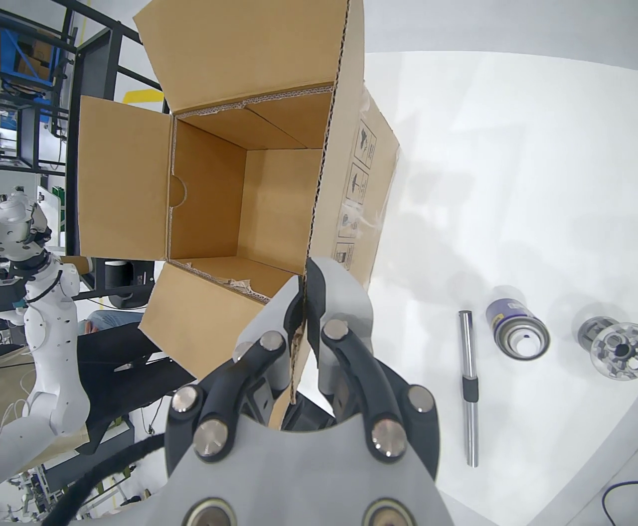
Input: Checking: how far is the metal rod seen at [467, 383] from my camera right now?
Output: 0.303 meters
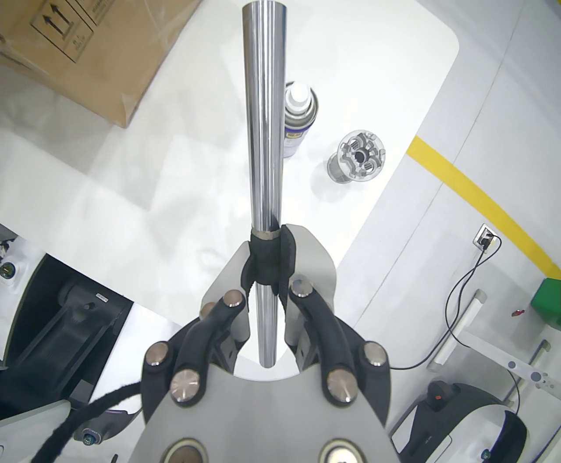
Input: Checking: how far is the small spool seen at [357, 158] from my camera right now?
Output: 0.245 meters
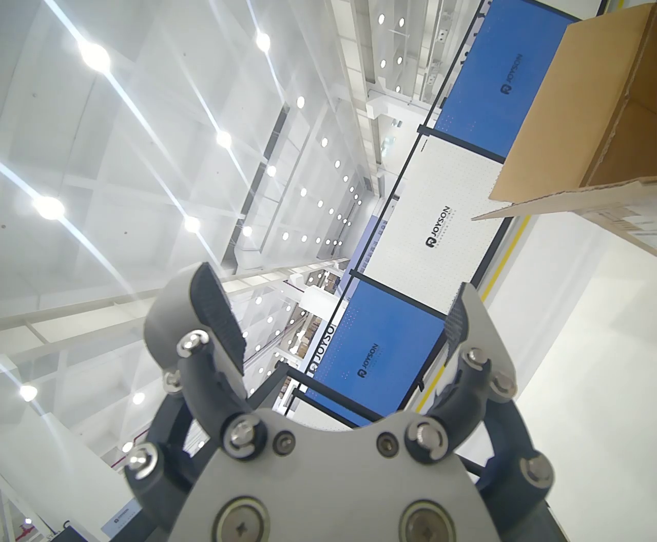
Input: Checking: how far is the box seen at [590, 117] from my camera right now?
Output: 0.284 meters
